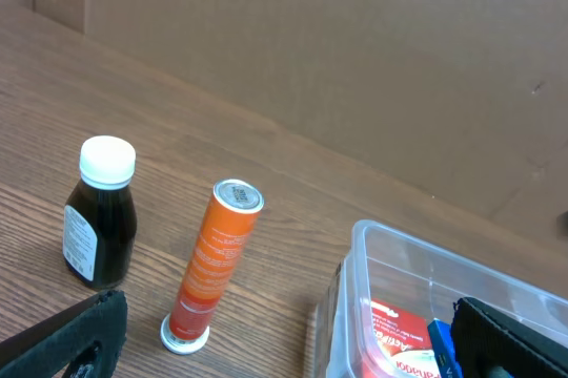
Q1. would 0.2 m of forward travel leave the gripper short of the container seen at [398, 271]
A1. no

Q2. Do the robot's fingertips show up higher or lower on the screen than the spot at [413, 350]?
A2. higher

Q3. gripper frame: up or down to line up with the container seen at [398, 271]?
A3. down

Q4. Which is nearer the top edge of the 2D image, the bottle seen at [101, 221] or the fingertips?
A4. the bottle seen at [101, 221]

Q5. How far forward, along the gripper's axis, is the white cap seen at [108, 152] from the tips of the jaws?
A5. 123 mm

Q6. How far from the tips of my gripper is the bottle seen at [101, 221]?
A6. 168 mm

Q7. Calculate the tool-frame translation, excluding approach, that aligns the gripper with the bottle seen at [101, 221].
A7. left 118 mm / down 40 mm

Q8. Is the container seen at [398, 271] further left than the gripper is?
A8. no

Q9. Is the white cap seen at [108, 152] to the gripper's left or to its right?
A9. left

